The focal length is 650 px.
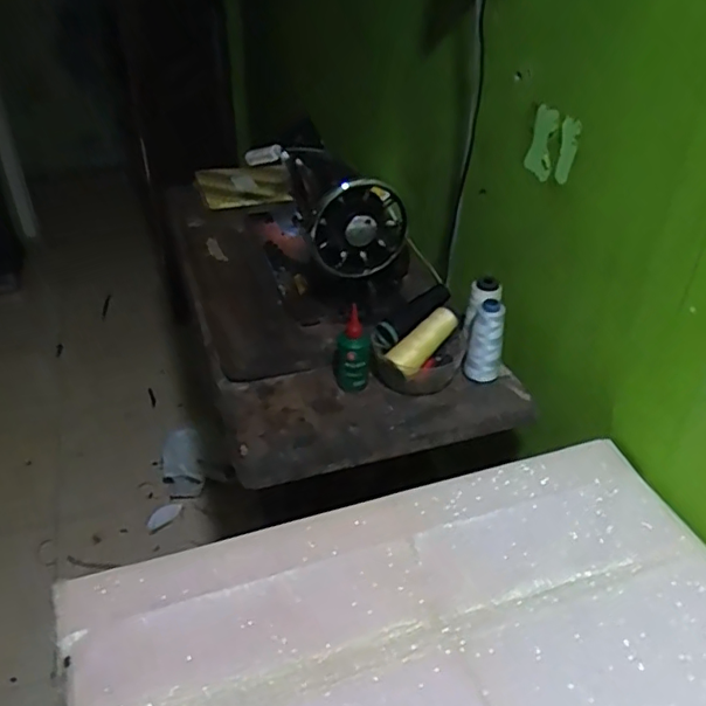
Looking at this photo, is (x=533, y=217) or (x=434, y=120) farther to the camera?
(x=434, y=120)

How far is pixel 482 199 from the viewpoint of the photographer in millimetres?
937

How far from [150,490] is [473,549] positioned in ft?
3.786

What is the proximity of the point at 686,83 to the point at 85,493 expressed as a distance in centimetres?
155.7

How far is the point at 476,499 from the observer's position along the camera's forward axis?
0.690 metres

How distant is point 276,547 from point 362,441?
0.181 metres

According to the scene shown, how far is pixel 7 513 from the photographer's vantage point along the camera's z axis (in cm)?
157.1

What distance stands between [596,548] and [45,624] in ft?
3.852

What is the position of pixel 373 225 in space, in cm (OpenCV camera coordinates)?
(2.6, -16.3, 83.4)

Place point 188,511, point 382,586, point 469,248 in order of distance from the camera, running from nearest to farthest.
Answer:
point 382,586 < point 469,248 < point 188,511

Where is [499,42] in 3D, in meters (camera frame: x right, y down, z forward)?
(0.175, -0.370, 0.780)

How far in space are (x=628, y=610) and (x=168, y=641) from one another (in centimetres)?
41.3

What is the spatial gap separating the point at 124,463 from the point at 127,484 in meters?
0.099

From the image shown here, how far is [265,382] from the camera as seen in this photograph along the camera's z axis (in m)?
0.854

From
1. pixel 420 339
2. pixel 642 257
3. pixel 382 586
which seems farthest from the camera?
pixel 420 339

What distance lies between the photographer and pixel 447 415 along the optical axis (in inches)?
31.68

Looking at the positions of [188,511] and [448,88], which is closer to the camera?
[448,88]

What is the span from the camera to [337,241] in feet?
2.736

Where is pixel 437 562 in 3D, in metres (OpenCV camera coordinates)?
(0.082, 0.204, 0.637)

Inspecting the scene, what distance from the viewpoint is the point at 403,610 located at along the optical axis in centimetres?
59.7

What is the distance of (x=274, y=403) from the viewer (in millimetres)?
826

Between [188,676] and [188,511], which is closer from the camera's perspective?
[188,676]

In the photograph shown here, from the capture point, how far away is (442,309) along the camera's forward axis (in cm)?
84.5
